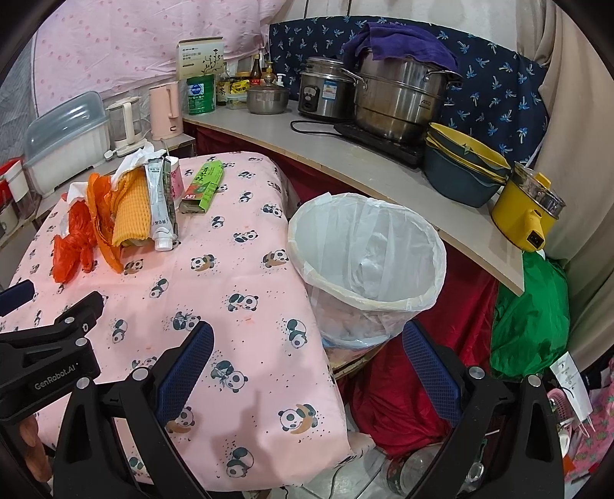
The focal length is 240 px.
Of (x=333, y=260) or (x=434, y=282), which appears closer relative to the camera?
(x=434, y=282)

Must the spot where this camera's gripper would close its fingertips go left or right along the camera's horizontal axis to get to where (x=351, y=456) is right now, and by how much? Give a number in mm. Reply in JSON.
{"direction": "right", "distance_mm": 43}

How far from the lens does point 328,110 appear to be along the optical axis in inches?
29.81

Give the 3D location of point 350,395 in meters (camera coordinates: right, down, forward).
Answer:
(0.161, 0.523, 0.789)

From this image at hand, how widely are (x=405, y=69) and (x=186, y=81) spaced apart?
34.90 inches

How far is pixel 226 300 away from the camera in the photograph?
0.878 feet

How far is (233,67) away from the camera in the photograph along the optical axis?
984 millimetres

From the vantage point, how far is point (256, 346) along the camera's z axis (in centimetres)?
23.0

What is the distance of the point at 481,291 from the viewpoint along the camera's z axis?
0.463m

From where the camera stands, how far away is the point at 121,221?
24.5 centimetres

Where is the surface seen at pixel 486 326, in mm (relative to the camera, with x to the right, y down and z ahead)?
(478, 183, 487)

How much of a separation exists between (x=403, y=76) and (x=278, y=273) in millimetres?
572

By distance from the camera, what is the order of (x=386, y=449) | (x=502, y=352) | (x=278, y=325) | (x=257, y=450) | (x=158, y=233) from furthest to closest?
(x=386, y=449), (x=502, y=352), (x=158, y=233), (x=278, y=325), (x=257, y=450)

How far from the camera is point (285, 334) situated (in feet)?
0.798

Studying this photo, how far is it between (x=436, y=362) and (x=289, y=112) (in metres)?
1.047

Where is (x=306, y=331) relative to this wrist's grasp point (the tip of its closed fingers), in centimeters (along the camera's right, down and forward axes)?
(-0.3, 4.4, 12.2)

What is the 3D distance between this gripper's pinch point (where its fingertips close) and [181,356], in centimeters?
7.2

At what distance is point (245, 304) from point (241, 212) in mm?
186

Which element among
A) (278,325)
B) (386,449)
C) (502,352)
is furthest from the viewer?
(386,449)

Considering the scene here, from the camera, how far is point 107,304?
0.760 ft

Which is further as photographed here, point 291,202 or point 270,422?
point 291,202

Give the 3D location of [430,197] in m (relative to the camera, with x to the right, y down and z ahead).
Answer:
(0.270, -0.134, 0.467)

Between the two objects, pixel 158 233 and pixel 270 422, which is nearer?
pixel 270 422

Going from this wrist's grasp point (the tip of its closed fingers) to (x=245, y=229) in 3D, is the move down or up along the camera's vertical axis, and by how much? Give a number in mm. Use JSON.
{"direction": "up", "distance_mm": 80}

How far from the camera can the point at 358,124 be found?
63.3 cm

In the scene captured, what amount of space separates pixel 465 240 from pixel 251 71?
1.284 meters

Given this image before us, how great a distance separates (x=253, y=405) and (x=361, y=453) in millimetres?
170
